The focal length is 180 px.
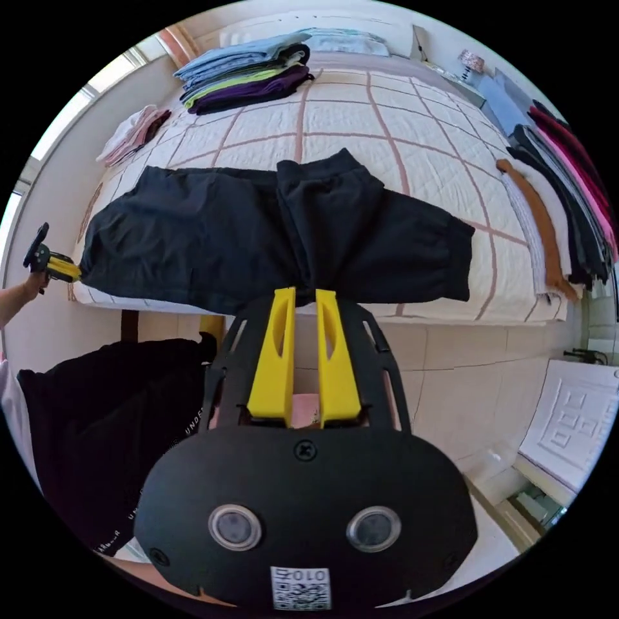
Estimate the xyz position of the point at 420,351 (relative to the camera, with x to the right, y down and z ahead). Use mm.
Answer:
(599, 196, 872)

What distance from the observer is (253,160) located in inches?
10.86

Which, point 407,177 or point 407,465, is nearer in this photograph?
point 407,465

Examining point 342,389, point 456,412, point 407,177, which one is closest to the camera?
point 342,389

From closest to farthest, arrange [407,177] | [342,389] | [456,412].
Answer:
1. [342,389]
2. [407,177]
3. [456,412]

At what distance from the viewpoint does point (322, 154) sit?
0.27 metres

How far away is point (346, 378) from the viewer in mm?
72

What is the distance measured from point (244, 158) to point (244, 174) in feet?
0.23

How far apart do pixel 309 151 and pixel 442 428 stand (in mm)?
1450

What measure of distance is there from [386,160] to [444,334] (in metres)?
0.94

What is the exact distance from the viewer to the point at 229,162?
0.28 metres

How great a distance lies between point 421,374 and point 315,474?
106.8 centimetres

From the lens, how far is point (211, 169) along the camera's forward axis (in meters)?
0.26

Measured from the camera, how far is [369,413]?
0.06 meters

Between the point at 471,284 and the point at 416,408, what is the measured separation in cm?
90.3

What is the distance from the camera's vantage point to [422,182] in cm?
25.0

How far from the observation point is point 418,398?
0.86 metres

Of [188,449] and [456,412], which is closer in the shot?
[188,449]

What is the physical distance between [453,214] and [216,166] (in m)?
0.49

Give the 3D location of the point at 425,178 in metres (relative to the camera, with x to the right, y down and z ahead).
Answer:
(0.224, -0.266, 0.250)

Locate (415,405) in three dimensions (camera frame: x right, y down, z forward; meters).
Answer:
(0.602, 0.520, 0.864)

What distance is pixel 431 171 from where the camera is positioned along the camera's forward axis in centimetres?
24.9
